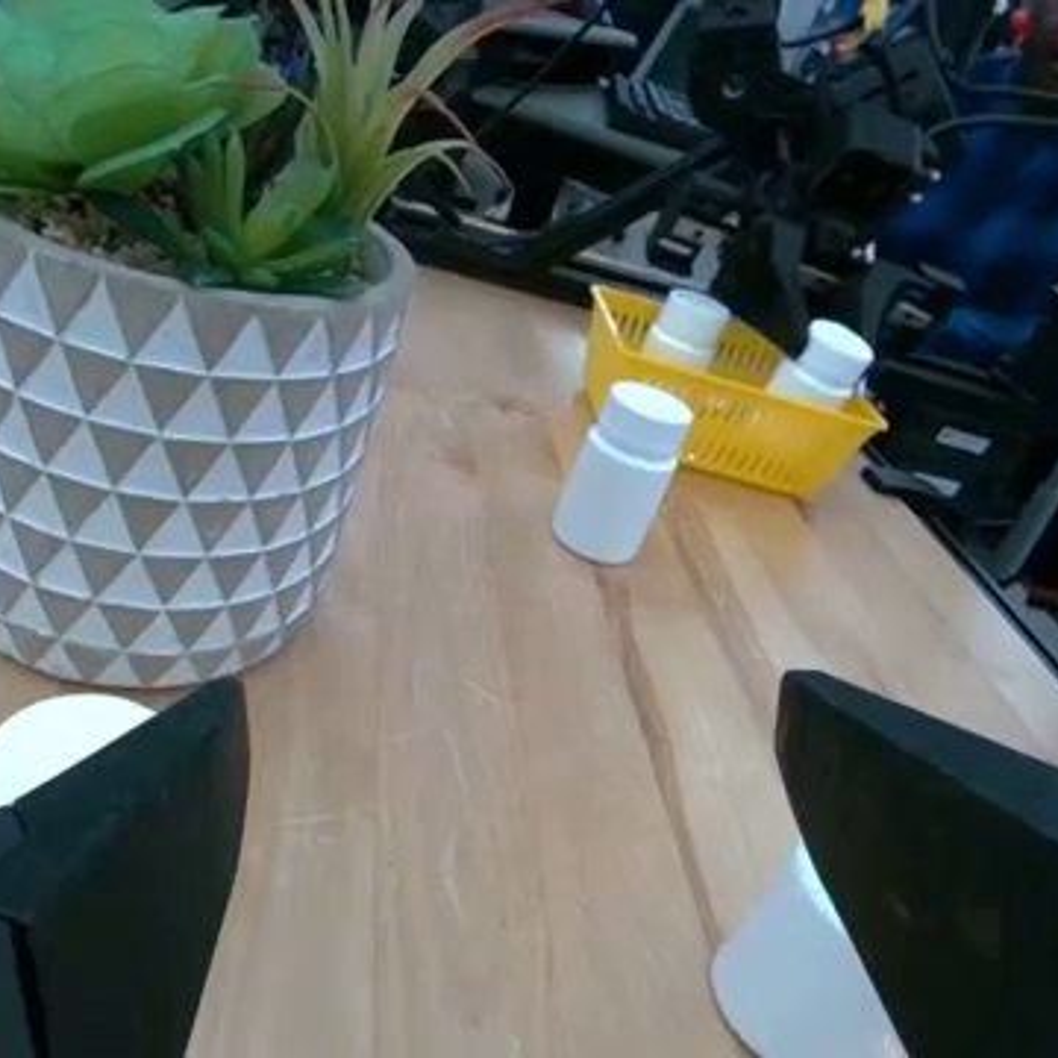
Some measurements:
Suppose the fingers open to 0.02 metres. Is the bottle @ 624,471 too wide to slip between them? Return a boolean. True
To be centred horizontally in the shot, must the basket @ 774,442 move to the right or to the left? left
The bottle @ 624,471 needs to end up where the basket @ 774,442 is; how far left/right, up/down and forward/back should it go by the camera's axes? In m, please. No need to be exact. right by 0.10, up by 0.02, forward by 0.11
